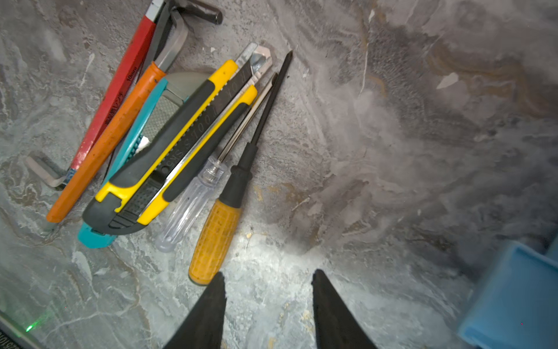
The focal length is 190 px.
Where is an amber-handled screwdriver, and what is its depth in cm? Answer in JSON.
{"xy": [219, 227], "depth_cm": 12.8}
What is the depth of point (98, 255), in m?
0.170
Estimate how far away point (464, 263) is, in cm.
12.3
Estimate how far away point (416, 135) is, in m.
0.126
